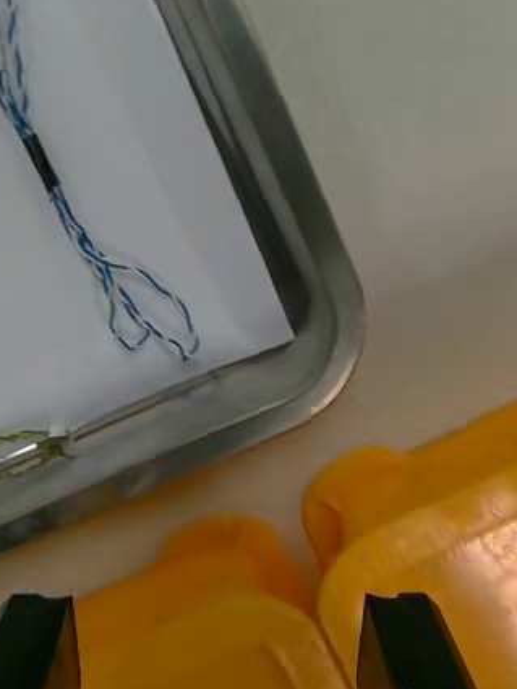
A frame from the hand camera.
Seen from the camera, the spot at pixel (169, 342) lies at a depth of 23.7 cm.
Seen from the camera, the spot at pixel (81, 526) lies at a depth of 25.3 cm.
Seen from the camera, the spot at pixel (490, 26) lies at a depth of 22.7 cm.
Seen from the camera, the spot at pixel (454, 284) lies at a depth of 24.7 cm.
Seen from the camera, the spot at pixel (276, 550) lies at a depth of 25.4 cm.
